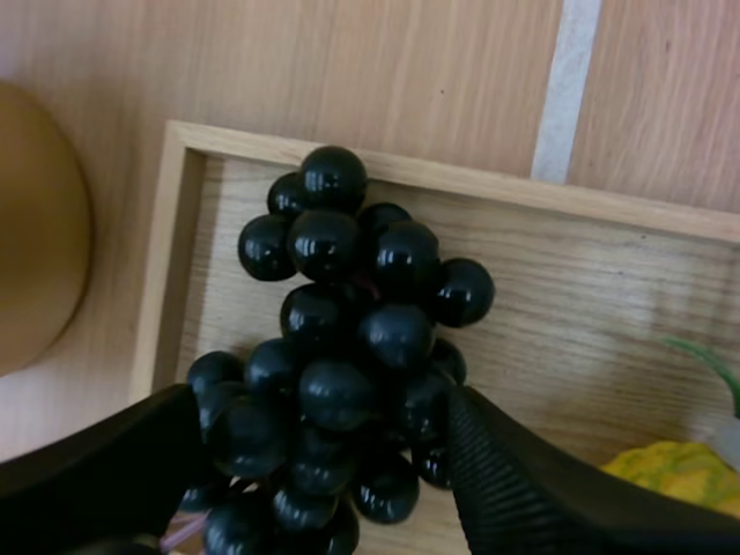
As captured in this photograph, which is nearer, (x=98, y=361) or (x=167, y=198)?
(x=167, y=198)

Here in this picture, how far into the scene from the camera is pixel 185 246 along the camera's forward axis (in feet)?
0.539

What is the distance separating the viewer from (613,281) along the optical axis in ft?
0.480

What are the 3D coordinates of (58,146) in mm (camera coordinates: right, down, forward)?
(-122, -53, 172)

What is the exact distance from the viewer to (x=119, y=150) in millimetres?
182

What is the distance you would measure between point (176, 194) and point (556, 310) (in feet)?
0.444

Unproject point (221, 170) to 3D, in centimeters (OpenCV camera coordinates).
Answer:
(-5.6, -4.1, 16.5)

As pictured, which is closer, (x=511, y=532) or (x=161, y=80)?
(x=511, y=532)

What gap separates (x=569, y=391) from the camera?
0.152 meters

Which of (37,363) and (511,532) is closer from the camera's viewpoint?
(511,532)

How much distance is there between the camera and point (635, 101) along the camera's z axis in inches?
5.85

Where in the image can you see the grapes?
(347, 371)

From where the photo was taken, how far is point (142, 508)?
0.089 m

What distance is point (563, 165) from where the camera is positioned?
15.4 centimetres

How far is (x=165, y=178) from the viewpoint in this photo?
6.03 inches

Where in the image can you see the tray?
[556,313]

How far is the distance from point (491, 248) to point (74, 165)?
165 millimetres

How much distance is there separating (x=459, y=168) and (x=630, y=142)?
0.063 metres

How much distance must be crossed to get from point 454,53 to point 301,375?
0.122 meters
